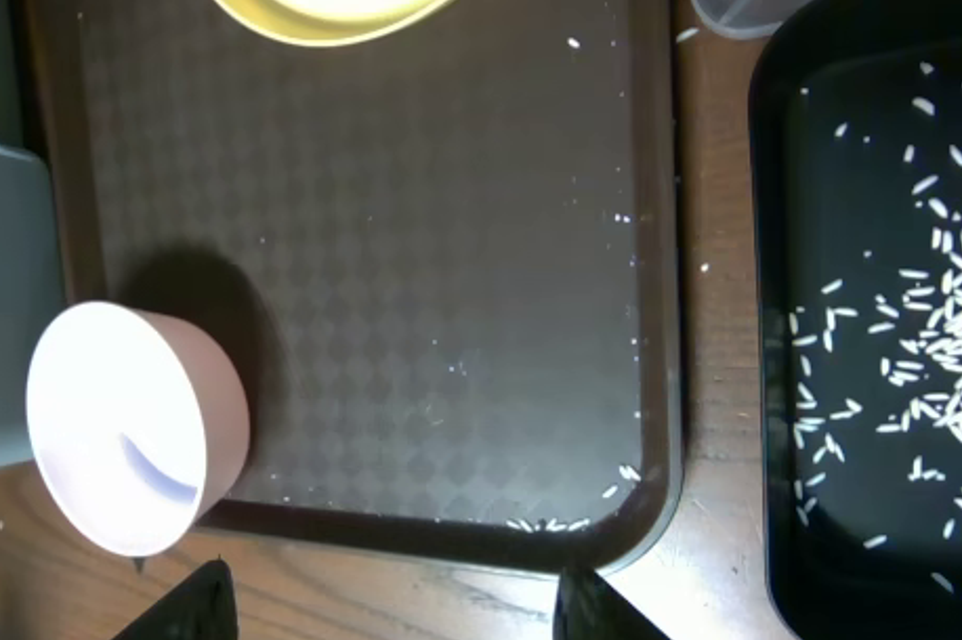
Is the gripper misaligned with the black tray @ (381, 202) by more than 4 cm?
No.
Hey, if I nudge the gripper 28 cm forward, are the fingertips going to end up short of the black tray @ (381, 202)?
No.
